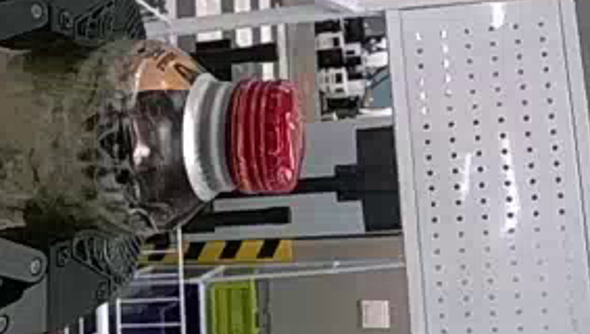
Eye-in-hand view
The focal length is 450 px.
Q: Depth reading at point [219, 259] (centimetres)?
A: roughly 212.4 centimetres
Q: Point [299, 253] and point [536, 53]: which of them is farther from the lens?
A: point [299, 253]
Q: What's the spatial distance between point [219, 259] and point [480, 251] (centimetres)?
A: roughly 178.6 centimetres
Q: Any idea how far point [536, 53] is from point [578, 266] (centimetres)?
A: roughly 21.5 centimetres
